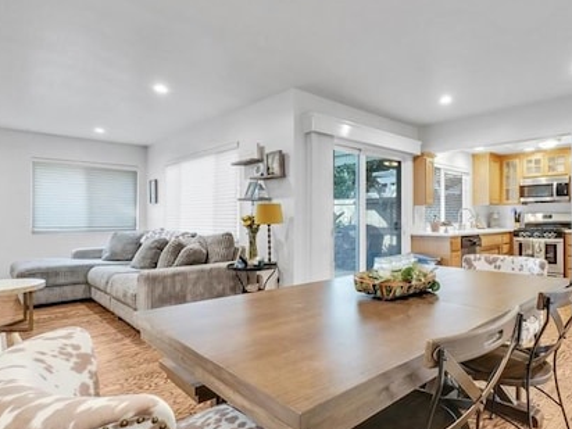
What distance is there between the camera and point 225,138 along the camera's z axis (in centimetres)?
506

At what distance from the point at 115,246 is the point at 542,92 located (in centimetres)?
577

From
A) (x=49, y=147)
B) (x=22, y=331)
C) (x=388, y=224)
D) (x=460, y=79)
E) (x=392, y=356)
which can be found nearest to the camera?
(x=392, y=356)

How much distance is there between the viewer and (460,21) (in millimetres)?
2412

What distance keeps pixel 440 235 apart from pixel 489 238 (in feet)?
4.50

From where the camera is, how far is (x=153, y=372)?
2.95 meters

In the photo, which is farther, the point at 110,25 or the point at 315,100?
the point at 315,100

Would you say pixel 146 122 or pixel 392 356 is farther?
pixel 146 122

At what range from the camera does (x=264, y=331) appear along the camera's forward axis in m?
1.30

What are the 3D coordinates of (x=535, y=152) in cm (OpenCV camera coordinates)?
(437, -110, 609)

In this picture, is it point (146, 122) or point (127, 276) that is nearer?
point (127, 276)

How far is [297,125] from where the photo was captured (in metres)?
3.97

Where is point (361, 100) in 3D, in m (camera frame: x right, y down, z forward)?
(0.87, -1.28, 4.21)

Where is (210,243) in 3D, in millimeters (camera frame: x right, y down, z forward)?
(-816, 329, 4515)

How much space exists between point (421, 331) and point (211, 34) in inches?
100

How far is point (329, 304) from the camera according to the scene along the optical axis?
1648 mm

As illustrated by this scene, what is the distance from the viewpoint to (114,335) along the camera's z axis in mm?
3912

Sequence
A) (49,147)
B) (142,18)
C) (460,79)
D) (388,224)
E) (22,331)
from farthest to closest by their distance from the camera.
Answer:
(49,147), (388,224), (22,331), (460,79), (142,18)

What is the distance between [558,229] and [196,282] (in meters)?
5.74

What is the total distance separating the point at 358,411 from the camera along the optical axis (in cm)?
88

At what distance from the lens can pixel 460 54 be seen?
291 cm

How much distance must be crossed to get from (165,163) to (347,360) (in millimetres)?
6084

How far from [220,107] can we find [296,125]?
1.26m
